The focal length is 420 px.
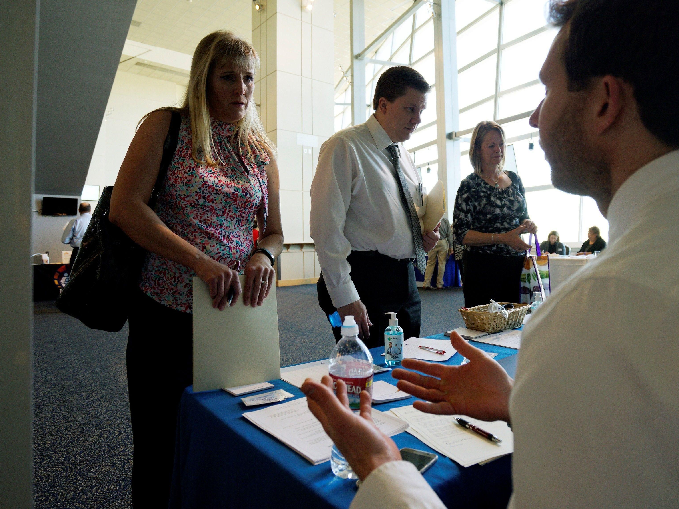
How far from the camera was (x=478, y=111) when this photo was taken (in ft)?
29.4

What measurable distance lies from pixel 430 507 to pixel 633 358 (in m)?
0.28

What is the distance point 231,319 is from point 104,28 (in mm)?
3868

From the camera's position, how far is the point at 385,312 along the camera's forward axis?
69.2 inches

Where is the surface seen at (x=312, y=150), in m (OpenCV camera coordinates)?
(-0.59, -2.28, 9.18)

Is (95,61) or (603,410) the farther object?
(95,61)

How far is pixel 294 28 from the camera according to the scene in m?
8.85

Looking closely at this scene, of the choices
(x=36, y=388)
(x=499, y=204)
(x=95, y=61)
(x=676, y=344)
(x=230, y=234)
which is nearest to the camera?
(x=676, y=344)

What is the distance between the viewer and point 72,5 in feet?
11.0

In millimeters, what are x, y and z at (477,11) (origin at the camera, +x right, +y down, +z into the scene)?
(2903, -5125, 8988)

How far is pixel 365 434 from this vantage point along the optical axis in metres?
0.56

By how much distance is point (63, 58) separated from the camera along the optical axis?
4.09 metres

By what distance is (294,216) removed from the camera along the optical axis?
8.99 metres

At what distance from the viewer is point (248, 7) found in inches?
398

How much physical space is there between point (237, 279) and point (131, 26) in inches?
485

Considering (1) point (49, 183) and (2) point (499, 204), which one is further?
(1) point (49, 183)

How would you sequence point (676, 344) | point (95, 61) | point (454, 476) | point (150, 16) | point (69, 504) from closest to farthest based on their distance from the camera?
point (676, 344) < point (454, 476) < point (69, 504) < point (95, 61) < point (150, 16)

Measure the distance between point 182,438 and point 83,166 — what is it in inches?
314

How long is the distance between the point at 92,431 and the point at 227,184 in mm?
1894

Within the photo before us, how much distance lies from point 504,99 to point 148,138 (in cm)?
872

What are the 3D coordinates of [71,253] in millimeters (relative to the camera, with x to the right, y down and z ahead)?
(-5206, -11, 7967)

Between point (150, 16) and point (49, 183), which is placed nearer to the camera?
point (49, 183)

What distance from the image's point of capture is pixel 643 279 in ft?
1.31
